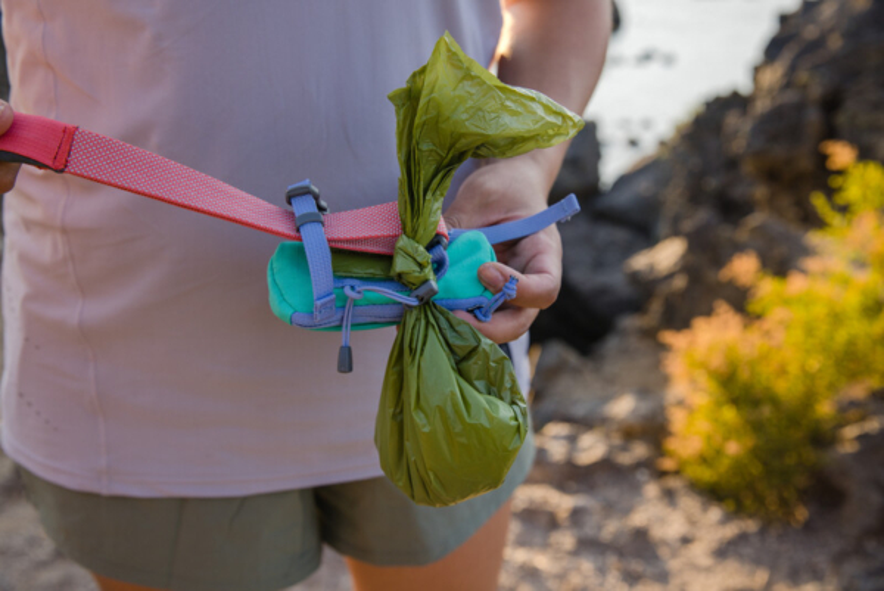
(1) Need depth of the crumpled green bag at [436, 347] from the camera. Roughly is fine. Say it as you would aloud.
Solution: Twenty-three inches.
(2) How far away from the viewer does the surface at [136, 494] sit? Roughly is fine. Say it as you would aloud.
Solution: Twenty-seven inches.
(3) If you measured from the camera, would the teal fabric pouch or the surface at [50, 363] be closer?
Solution: The teal fabric pouch.
(4) please estimate depth for the surface at [442, 401]
Roughly is fine. Say it as you would aloud.
Solution: Twenty-three inches.
(5) How far off is the surface at [288, 341] from whoever took this picture? Roughly is fine. Say it as you would aloud.
Solution: Twenty-six inches.
(6) how far the teal fabric pouch at [382, 292] from the crumpled green bag at [436, 347]
Roughly is fine. Say it as you would aloud.
Solution: Two inches.
